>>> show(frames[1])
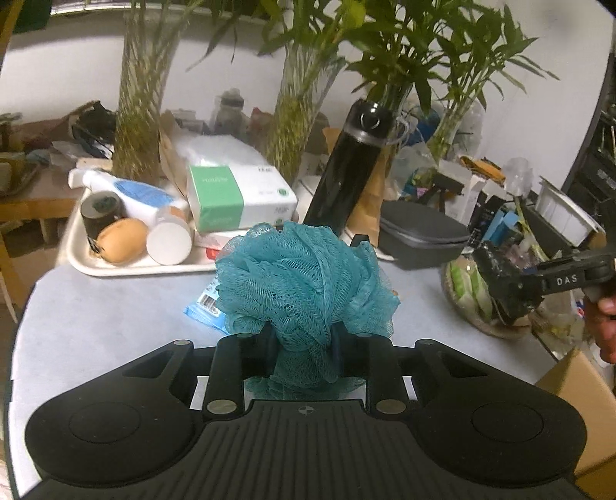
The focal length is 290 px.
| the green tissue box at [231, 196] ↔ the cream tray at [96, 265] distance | 18.7 cm |
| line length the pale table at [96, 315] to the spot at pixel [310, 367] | 24.3 cm |
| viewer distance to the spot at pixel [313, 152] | 79.9 cm |
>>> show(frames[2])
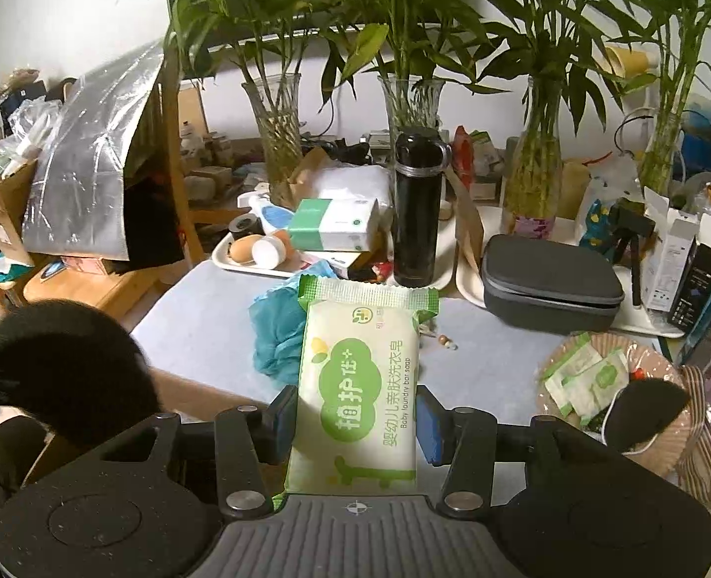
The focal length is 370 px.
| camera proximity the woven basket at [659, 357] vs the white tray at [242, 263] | the woven basket |
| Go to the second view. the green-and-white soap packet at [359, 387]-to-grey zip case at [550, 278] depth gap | 32.1 cm |
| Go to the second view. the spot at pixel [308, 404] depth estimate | 13.0 cm |
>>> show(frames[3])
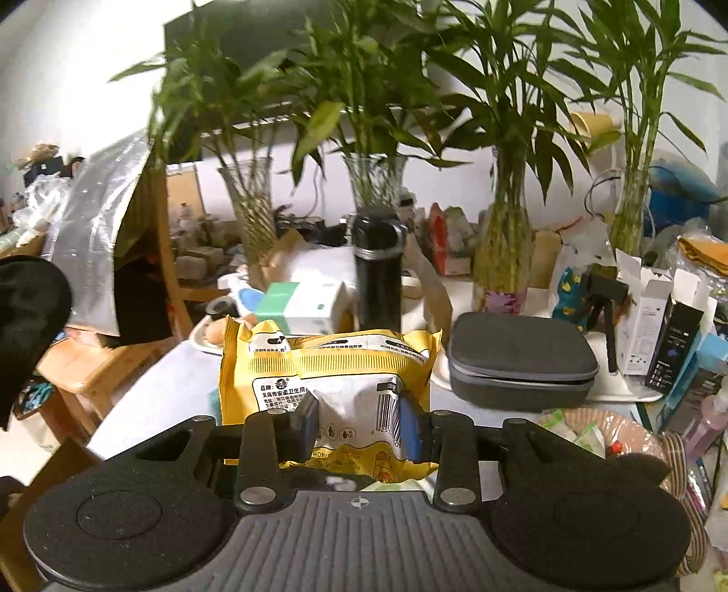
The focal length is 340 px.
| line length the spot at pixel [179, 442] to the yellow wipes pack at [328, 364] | 7.4 cm |
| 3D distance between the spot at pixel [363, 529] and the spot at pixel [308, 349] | 10.2 cm |
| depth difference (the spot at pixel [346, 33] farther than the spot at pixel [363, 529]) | 31.2 cm |
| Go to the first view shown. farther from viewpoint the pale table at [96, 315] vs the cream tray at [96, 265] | the cream tray |
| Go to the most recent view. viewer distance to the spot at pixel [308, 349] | 14.6 cm |
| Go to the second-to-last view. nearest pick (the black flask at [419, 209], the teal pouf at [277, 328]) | the teal pouf |
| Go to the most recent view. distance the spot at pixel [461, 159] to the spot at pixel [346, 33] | 66.3 cm |
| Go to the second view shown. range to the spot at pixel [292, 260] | 63.2 cm |
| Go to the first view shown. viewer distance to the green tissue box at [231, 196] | 33.4 cm |
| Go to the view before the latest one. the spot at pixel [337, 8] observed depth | 46.8 cm |
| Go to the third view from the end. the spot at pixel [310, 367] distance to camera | 11.9 cm |
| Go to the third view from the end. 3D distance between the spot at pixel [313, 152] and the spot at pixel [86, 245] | 66.6 cm |
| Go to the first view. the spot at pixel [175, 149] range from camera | 39.1 cm |
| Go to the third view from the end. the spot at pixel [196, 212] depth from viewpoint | 32.5 cm |
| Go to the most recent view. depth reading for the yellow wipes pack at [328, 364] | 14.0 cm |
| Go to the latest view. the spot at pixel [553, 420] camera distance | 37.2 cm |
